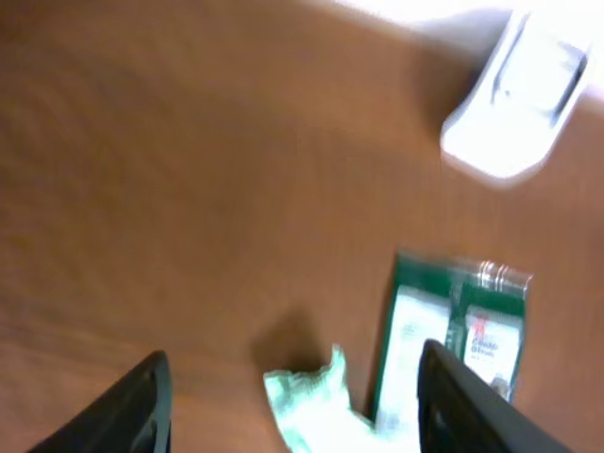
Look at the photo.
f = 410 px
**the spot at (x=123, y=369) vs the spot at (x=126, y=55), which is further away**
spot at (x=126, y=55)

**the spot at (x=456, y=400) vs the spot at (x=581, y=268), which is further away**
spot at (x=581, y=268)

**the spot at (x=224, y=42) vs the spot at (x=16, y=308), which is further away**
spot at (x=224, y=42)

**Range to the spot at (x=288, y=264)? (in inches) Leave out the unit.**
14.9

